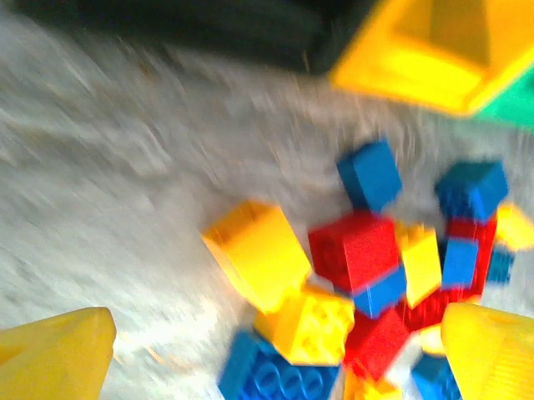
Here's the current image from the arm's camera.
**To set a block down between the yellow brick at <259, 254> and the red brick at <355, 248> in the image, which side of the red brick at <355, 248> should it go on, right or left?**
left

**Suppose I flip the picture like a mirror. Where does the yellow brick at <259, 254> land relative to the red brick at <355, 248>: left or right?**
right

